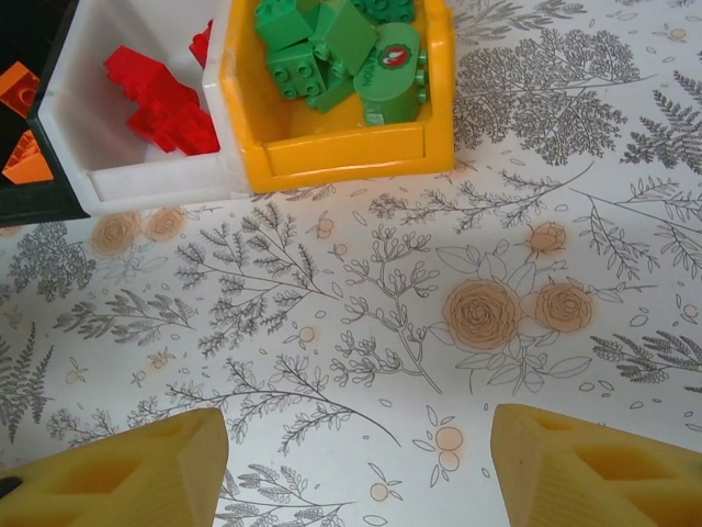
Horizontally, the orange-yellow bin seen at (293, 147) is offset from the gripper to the left.
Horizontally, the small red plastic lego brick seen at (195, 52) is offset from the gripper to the left.
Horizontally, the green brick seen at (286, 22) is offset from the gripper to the left.
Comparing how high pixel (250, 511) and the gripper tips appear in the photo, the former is lower.
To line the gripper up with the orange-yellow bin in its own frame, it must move 2.9 centimetres up.
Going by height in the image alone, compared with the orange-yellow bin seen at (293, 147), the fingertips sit lower.
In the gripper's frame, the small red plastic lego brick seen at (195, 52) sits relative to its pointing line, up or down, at 8.0 centimetres up.
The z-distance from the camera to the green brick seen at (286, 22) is 24.6 centimetres.
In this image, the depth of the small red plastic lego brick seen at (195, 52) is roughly 30.2 centimetres.
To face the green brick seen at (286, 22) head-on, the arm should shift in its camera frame up.
